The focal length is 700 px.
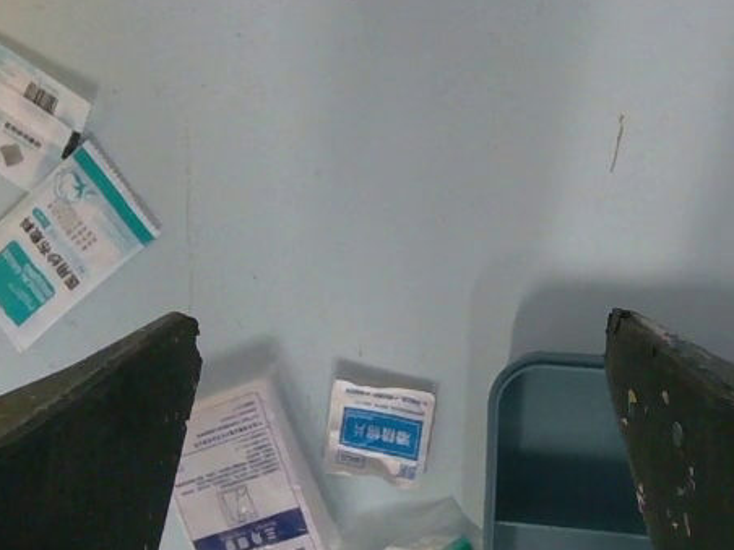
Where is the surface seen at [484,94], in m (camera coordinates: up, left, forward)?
(0.083, -0.054, 0.315)

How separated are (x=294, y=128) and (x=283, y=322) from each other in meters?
0.10

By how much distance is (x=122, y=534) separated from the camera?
112mm

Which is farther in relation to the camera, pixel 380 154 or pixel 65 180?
pixel 65 180

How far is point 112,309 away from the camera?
0.36m

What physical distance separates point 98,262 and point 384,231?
0.488 ft

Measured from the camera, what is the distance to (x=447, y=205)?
326 mm

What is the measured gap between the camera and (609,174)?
1.014 ft

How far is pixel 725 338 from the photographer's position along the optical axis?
309mm

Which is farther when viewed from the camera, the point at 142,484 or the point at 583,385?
the point at 583,385

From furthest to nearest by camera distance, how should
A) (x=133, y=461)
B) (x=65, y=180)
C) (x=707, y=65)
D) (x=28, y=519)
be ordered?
1. (x=65, y=180)
2. (x=707, y=65)
3. (x=133, y=461)
4. (x=28, y=519)

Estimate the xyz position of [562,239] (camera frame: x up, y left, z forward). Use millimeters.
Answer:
(17, -90, 317)

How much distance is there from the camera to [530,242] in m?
0.32

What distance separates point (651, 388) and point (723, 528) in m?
0.03

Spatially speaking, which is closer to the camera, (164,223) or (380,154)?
(380,154)

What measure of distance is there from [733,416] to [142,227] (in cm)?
31.4

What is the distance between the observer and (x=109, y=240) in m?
0.36

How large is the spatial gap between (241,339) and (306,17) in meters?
0.16

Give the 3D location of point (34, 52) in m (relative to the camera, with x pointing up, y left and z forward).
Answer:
(0.113, 0.168, 0.357)

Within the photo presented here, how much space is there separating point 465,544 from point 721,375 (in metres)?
0.27

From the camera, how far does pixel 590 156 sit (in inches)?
12.19

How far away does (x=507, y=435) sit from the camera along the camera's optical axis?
1.093ft

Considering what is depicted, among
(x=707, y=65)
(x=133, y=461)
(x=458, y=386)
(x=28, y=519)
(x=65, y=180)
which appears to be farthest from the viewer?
(x=65, y=180)
